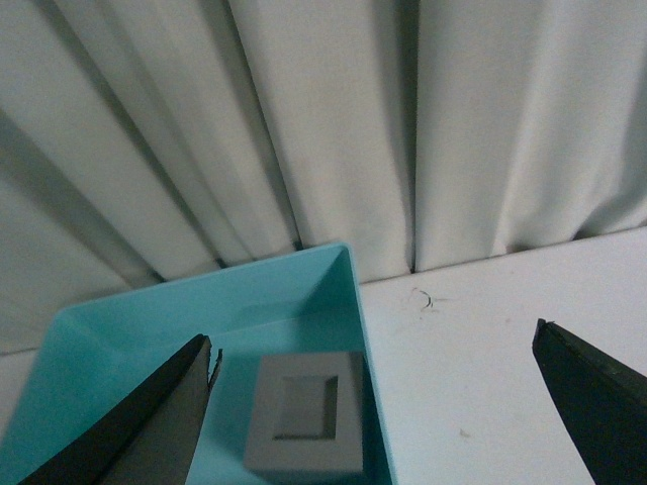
i need the depth for point (94,222)

36.1 cm

Which one is closer to the lens, the square-recess cube at pixel (305,412) or point (178,469), in this image?

Point (178,469)

depth of point (439,208)

36.6 cm

